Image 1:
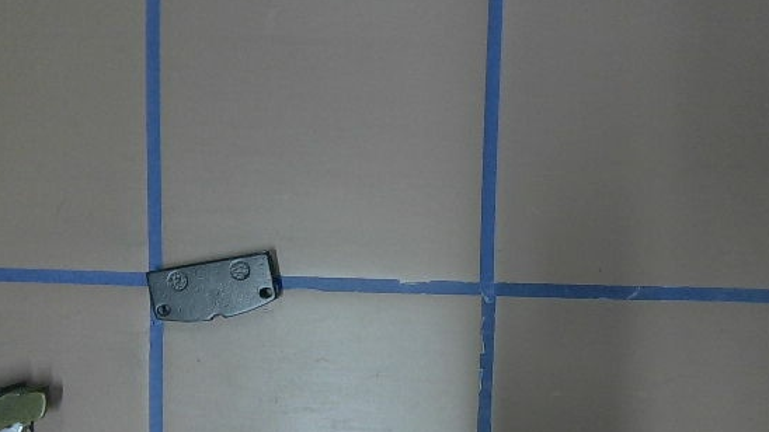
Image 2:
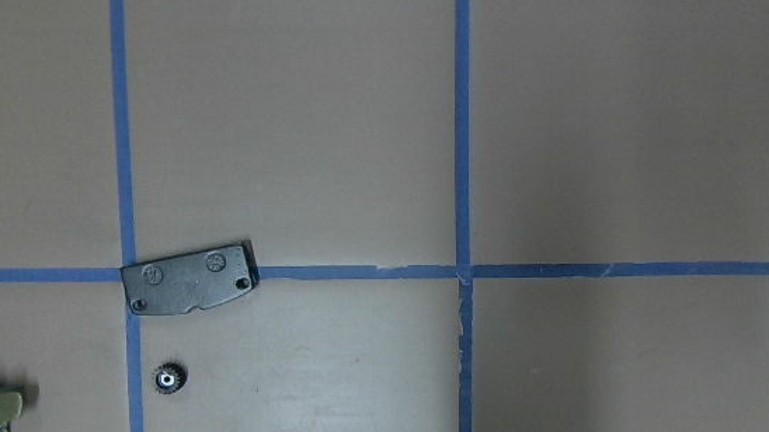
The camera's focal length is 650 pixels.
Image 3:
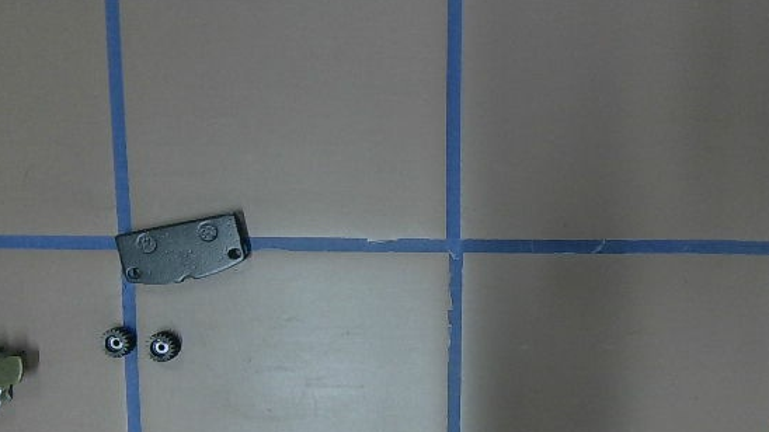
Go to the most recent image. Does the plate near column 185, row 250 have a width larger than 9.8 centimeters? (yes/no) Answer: no
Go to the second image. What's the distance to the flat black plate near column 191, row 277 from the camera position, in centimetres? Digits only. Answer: 45.7
